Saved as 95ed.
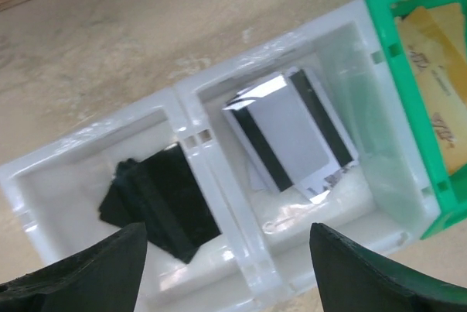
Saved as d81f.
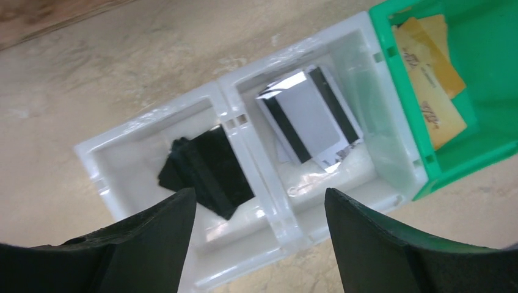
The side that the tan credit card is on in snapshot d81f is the right.
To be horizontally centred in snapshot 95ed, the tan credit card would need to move left.
